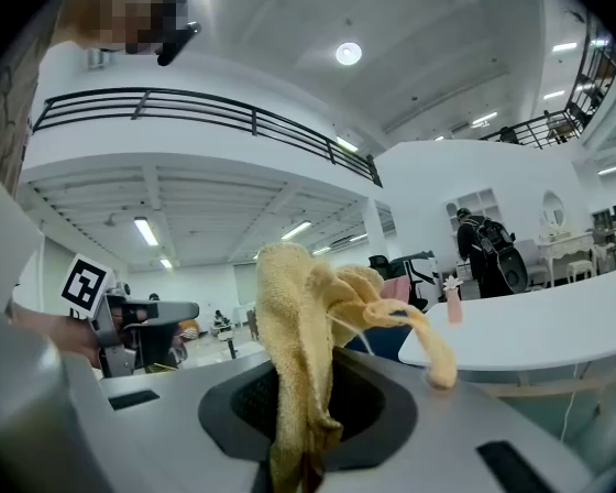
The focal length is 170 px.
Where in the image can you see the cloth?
(297, 319)

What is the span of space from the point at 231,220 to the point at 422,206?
12.927 feet

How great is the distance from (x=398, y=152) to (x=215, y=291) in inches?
269.66

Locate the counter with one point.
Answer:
[534,330]

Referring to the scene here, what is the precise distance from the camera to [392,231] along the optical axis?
546.3 cm

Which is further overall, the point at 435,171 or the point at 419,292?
the point at 435,171

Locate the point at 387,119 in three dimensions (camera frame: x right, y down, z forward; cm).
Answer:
(286.8, -475.9, 496.9)

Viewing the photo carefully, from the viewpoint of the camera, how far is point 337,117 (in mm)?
3731

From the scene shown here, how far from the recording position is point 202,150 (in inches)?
53.03

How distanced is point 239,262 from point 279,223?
2.938 metres

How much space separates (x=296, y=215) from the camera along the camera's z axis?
12.502 ft

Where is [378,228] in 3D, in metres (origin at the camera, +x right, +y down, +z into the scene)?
(1.349, -0.361, 2.992)

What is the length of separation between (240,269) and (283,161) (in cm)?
497.9

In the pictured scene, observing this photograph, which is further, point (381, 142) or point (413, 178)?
point (381, 142)

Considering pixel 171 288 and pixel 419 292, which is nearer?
pixel 419 292

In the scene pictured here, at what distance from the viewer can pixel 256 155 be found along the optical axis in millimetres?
1702

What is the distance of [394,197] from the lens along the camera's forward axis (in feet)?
11.225

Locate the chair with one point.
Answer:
(393, 343)

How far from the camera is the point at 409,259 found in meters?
2.127

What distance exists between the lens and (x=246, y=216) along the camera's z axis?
3.303 metres
